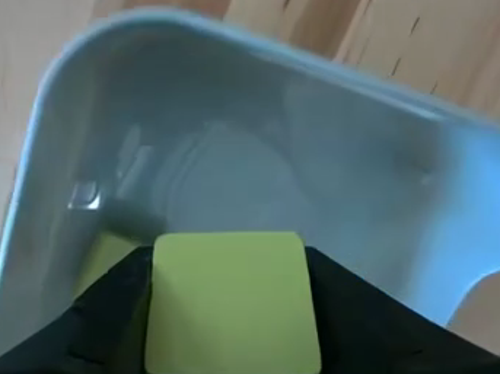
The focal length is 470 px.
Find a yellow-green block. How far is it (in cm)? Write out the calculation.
Pixel: (232, 306)
Edge pixels: (147, 329), (317, 329)
Span in pixels = 317 − 147 = 170 px
True span ≈ 3.0 cm
Depth = focal length × true span ÷ span in pixels = 470 × 3.0 ÷ 170 = 8.3 cm
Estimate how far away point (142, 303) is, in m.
0.082
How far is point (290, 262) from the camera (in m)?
0.090
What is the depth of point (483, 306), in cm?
20.7
